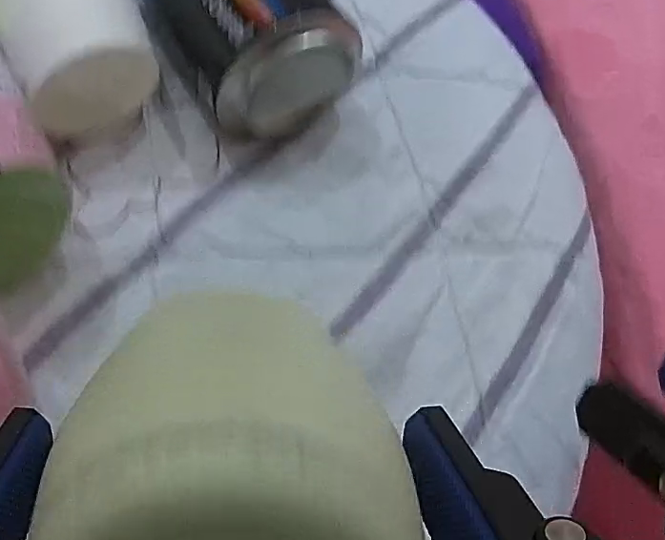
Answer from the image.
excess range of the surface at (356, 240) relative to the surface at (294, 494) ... 151 mm.
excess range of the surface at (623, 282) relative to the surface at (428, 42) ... 212 mm.
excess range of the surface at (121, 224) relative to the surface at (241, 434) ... 127 mm.
